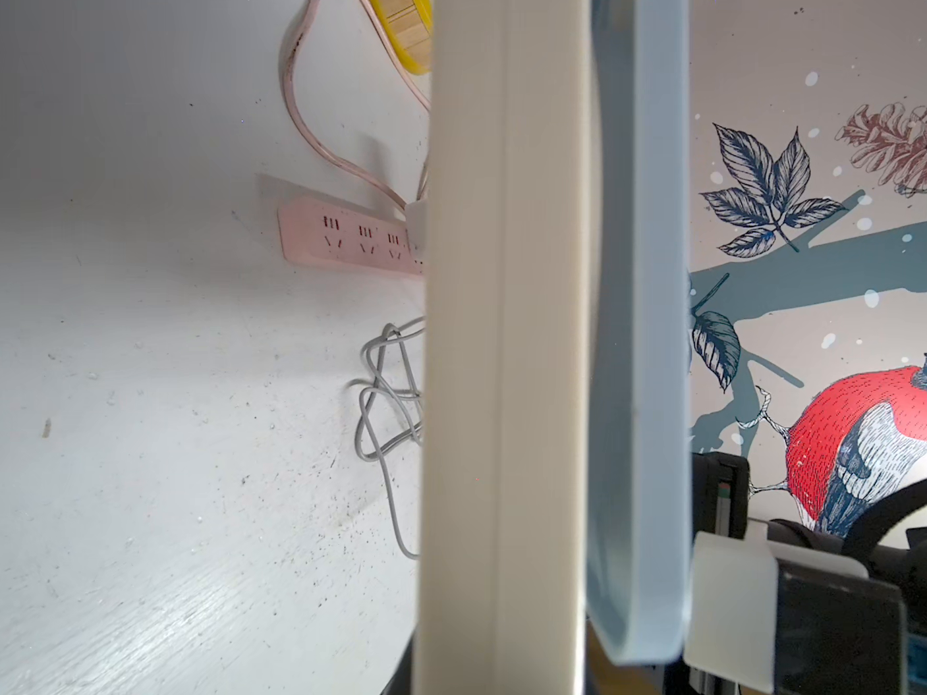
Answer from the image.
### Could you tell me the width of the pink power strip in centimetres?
Roughly 5.0 centimetres.

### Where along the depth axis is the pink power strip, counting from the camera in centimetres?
It's roughly 35.8 centimetres from the lens.

